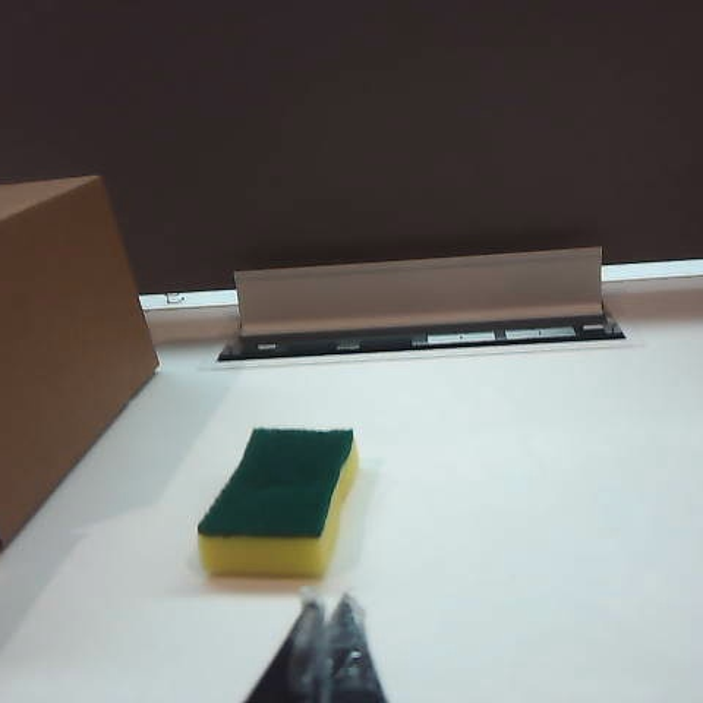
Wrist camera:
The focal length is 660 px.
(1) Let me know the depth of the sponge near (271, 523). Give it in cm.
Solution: 36.4 cm
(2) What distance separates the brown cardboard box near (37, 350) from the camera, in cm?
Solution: 44.2 cm
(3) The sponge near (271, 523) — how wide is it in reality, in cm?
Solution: 7.4 cm
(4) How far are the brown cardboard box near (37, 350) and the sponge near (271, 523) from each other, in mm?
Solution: 209 mm
